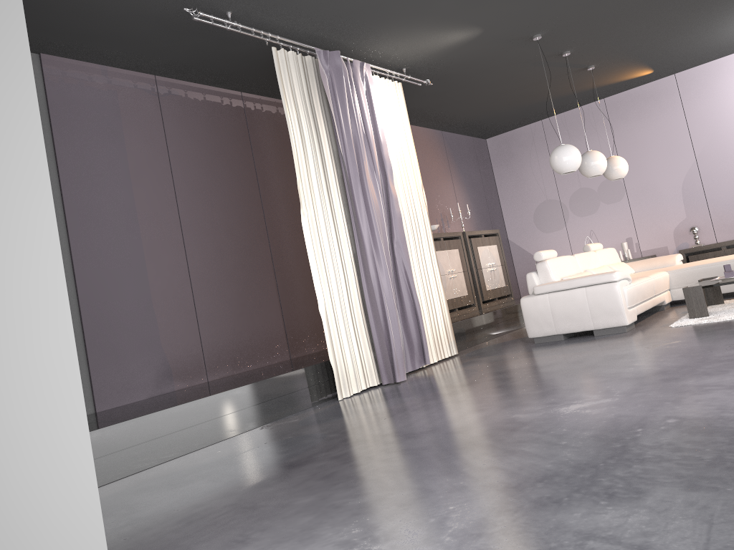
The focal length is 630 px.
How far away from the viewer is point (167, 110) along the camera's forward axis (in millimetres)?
5587

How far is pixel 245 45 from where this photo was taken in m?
5.33

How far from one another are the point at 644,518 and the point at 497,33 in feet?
17.4

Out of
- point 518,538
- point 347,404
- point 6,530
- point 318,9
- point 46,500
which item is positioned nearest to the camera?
point 518,538

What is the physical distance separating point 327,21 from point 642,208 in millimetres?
6149

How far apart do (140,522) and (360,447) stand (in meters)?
1.05

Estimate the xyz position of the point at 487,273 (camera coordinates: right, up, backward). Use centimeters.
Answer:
(167, -42, -883)

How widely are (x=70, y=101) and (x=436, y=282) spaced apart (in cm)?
360

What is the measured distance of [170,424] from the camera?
383 cm

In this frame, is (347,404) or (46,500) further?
(347,404)

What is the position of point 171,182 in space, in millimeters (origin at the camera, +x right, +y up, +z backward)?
(-1679, 522, -5458)

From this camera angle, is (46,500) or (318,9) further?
(318,9)

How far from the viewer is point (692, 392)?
2.89 m

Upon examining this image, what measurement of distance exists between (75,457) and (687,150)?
908cm

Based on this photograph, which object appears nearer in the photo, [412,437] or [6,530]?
[6,530]

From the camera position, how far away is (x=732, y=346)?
12.6ft

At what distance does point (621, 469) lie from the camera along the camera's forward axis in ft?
6.74

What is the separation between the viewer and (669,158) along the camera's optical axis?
29.7ft

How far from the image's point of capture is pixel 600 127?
9.62 meters

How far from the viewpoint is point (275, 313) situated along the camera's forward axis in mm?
6089

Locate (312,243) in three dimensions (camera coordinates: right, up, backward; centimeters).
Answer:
(-43, 0, -498)

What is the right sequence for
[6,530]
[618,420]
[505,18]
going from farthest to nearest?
[505,18] > [618,420] > [6,530]

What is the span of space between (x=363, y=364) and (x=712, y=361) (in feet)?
8.39
